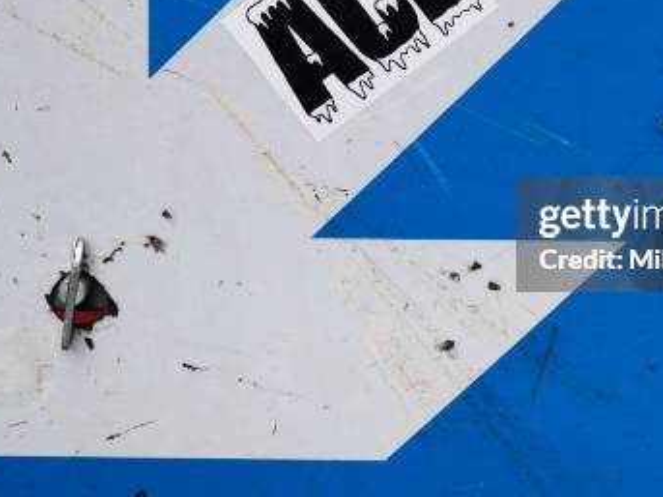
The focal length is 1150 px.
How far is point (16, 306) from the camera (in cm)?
52.5
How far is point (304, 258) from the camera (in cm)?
51.9
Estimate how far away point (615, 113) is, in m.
0.51
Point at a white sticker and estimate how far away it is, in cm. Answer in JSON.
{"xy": [360, 12], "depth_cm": 51.2}
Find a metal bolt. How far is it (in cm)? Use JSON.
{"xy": [72, 294], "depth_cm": 51.5}
